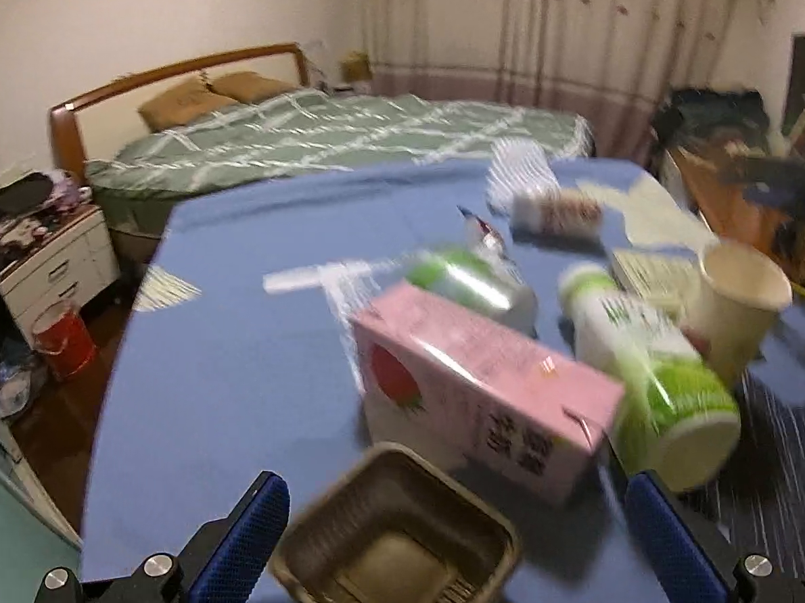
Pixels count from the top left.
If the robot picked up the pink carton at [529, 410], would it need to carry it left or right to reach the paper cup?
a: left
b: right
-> b
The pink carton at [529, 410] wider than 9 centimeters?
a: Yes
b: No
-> b
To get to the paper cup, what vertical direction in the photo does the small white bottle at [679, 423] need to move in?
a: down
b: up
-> b
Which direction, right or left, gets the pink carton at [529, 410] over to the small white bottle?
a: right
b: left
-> a
